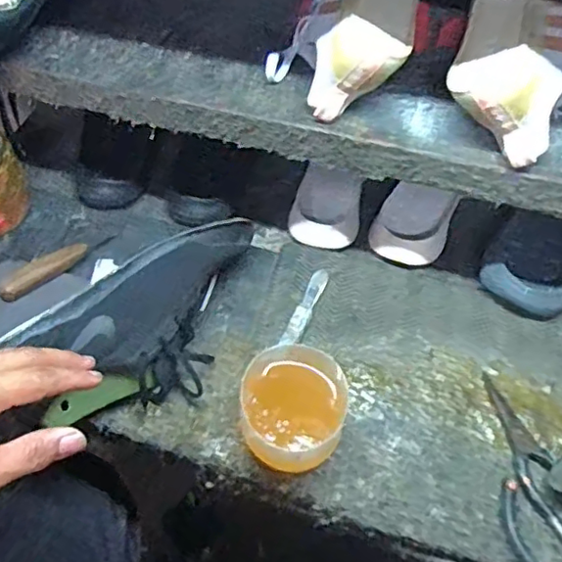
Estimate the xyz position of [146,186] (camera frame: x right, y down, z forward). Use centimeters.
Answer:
(-16.6, -11.6, 71.9)

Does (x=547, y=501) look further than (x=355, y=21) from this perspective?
Yes

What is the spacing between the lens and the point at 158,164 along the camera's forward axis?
0.721 meters

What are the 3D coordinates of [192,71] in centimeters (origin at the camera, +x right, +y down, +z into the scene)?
(-8.5, -20.2, 56.3)

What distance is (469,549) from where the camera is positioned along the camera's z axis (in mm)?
526

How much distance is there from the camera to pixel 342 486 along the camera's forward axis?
1.785ft

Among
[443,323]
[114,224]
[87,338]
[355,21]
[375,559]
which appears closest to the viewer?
[355,21]

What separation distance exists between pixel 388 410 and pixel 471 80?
0.295 meters

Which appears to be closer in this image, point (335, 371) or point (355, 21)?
point (355, 21)

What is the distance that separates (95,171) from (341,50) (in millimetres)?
364

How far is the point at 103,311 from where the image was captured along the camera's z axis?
0.539 m

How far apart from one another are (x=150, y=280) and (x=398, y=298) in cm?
26.4

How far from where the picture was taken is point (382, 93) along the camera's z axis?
0.559m

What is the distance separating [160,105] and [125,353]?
0.768 ft

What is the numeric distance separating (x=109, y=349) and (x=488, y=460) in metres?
0.348

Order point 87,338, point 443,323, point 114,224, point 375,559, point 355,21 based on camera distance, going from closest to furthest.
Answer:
point 355,21 < point 87,338 < point 443,323 < point 114,224 < point 375,559

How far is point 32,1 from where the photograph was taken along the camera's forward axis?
52.2cm

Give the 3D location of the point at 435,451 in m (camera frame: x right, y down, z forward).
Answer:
(0.133, 0.150, 0.564)

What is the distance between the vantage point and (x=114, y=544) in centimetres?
64.3

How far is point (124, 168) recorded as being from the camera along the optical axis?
71.1 centimetres

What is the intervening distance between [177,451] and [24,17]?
16.94 inches

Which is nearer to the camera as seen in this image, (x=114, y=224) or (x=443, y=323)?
(x=443, y=323)

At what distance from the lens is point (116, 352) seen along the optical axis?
532 millimetres
